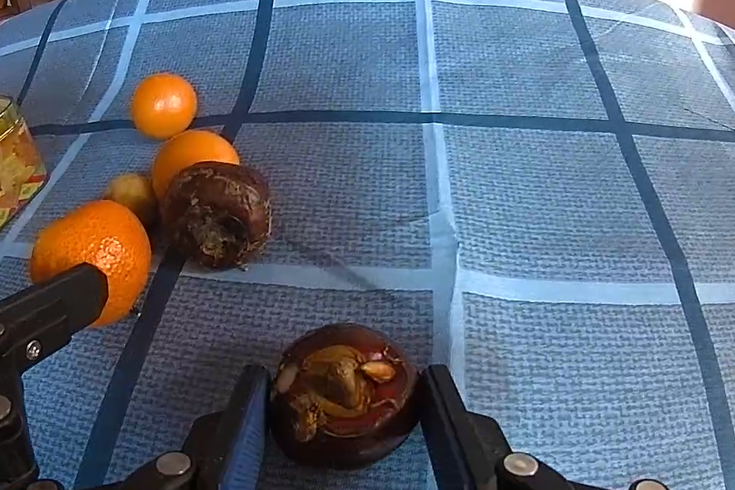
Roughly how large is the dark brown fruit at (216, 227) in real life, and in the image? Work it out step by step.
Actual size ≈ 3.8 cm
Edge pixels: (216, 161), (216, 268)
Size in pixels = 268 − 161 = 107 px
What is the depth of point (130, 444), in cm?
12.1
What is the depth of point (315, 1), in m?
0.265
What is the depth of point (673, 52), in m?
0.222
